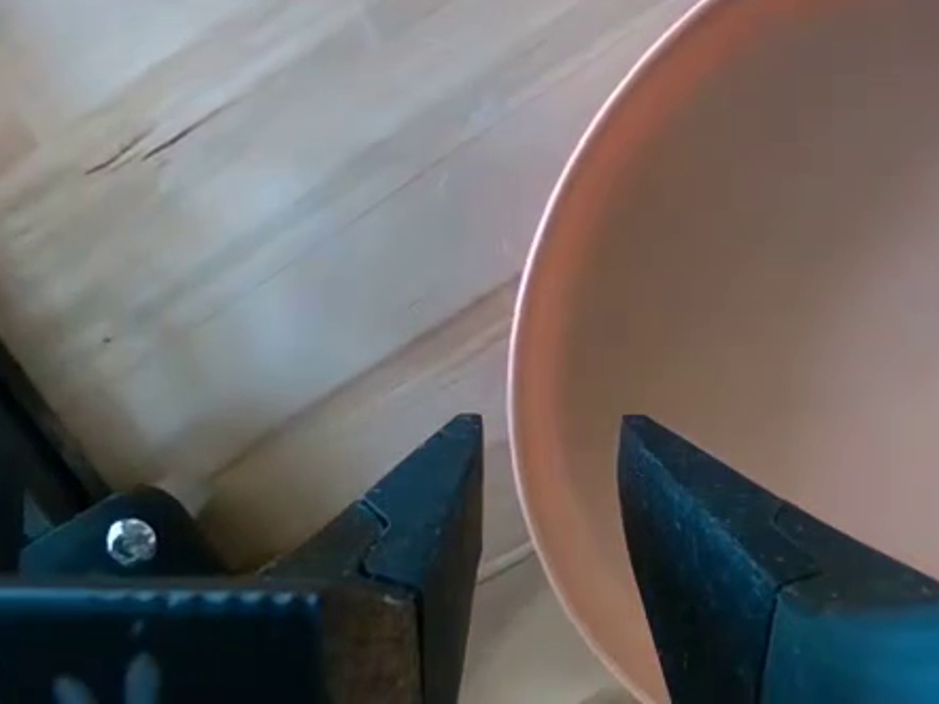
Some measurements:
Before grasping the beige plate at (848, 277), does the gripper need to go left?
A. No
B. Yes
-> A.
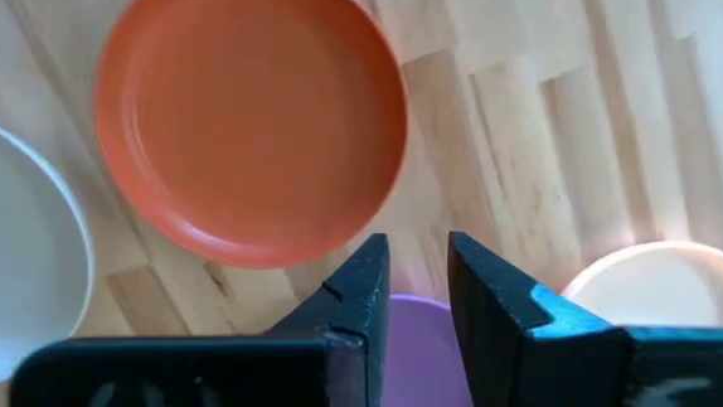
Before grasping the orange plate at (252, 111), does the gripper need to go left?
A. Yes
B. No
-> A.
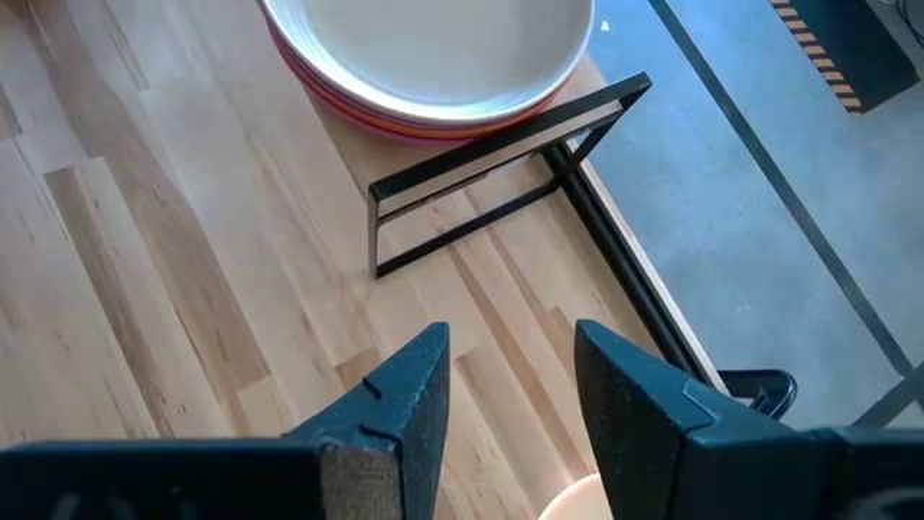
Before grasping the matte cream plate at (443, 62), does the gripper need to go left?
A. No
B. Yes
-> B.
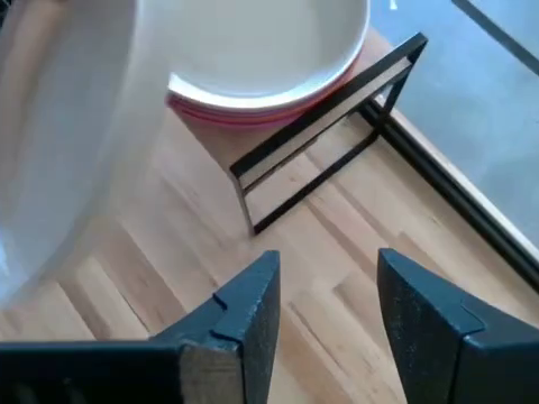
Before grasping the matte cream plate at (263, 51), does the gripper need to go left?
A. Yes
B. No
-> A.
